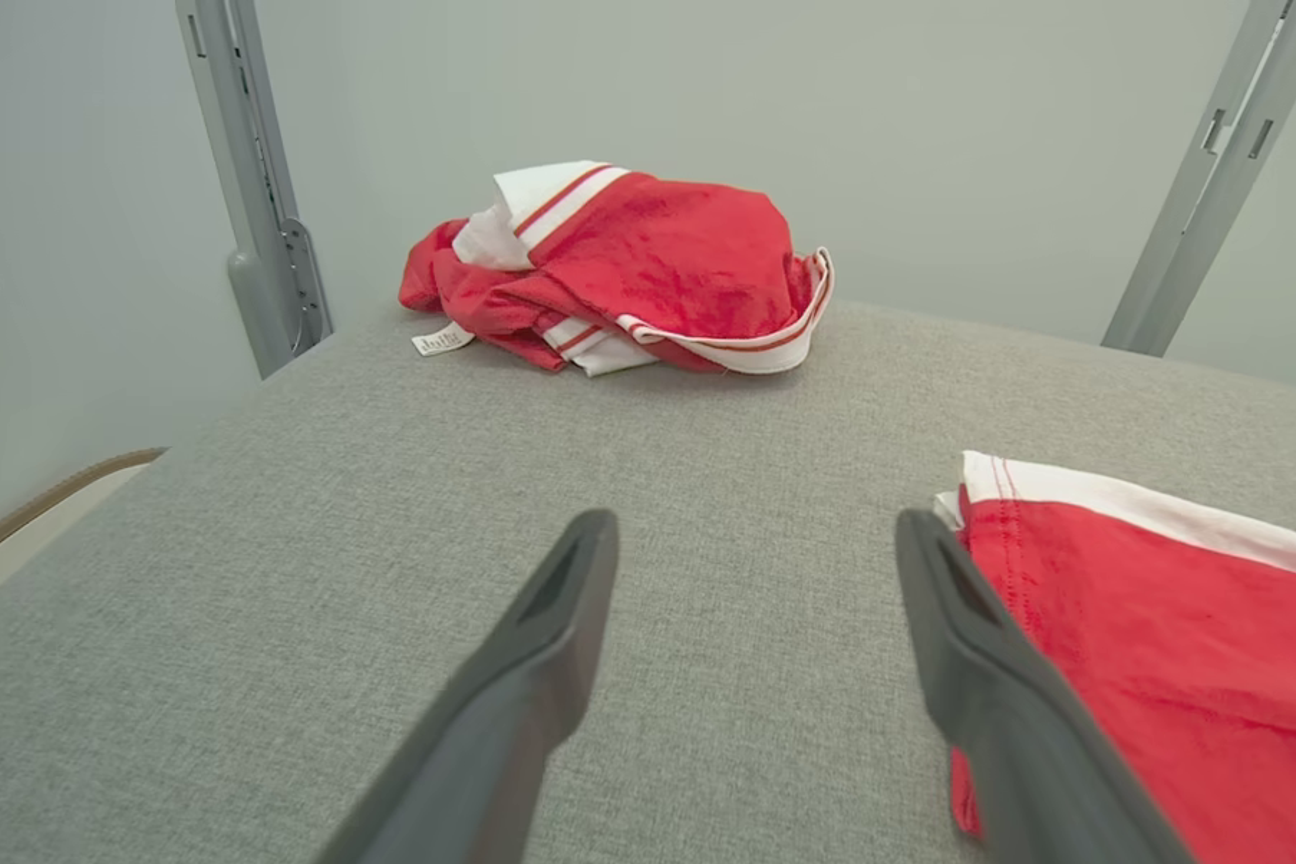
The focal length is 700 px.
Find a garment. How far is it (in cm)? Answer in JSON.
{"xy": [620, 270], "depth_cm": 34.9}
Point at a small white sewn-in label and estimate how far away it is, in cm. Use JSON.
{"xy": [448, 339], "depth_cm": 38.5}
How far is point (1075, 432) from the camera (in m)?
0.36
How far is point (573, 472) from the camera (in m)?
0.30
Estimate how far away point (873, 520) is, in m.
0.29
